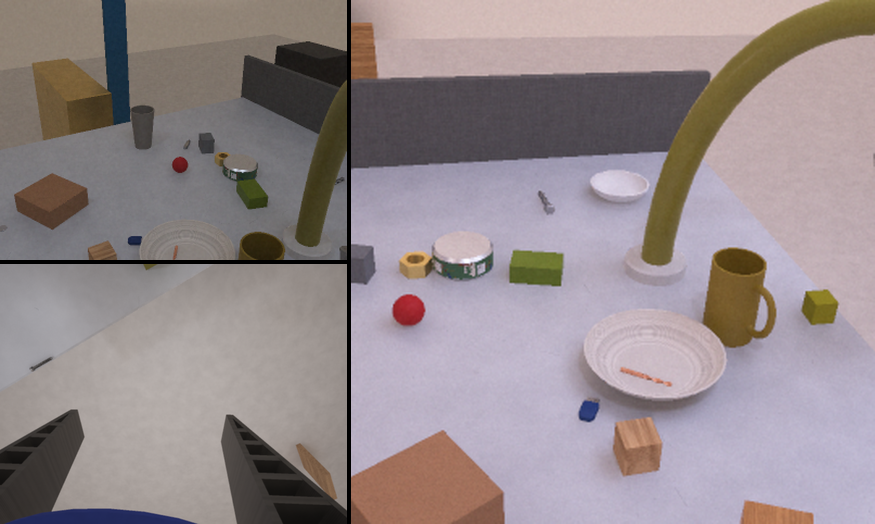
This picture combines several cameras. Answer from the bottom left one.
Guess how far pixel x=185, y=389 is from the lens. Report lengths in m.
~1.195 metres.
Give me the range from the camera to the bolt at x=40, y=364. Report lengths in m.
~0.206 metres.
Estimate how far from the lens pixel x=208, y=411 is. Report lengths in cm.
~126.5 centimetres.
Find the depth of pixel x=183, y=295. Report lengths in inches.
~39.1 inches.
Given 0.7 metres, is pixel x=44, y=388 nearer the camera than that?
No.
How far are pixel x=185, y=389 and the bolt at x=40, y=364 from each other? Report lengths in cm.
~101.0 centimetres.
